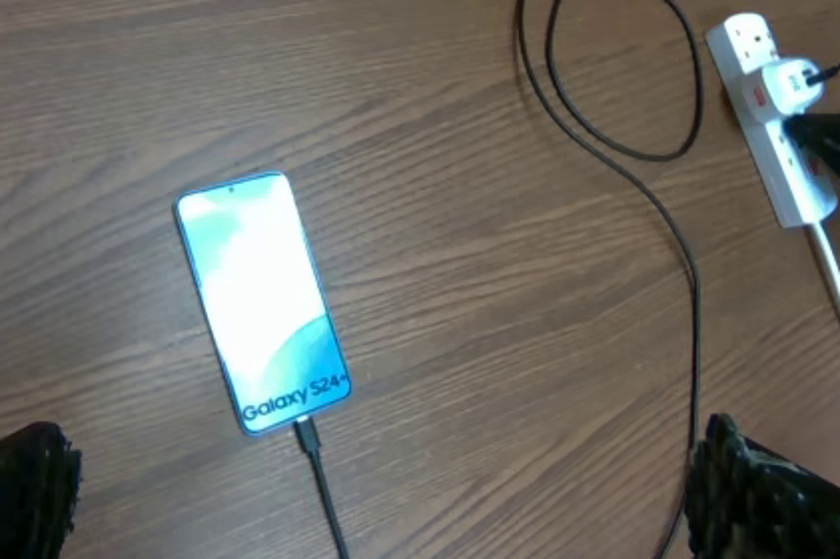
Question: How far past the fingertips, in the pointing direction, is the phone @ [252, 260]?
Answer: 11.7in

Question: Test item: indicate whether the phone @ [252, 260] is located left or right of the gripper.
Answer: Left

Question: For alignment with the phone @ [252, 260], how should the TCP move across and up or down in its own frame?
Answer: Left 3.6in / down 5.1in

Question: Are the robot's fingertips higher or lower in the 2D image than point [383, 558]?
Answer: Higher

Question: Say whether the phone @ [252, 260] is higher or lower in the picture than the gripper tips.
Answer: Higher

